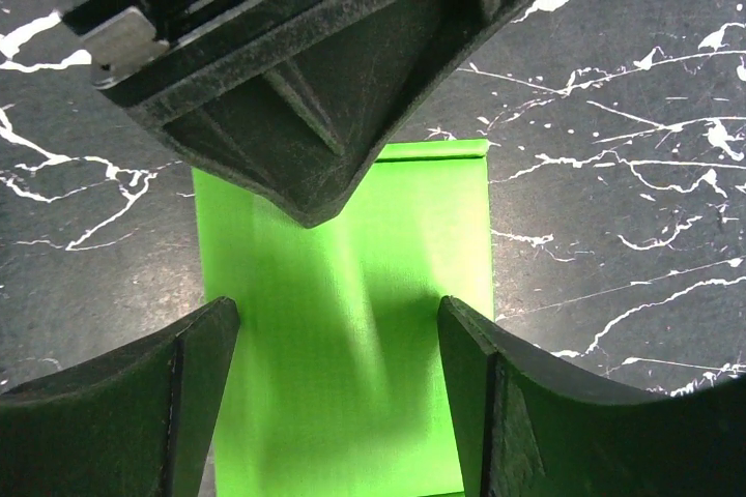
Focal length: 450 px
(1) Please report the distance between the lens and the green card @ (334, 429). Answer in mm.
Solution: 151
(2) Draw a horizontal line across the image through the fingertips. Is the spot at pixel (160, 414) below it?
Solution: yes
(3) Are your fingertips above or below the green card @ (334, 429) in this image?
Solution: above
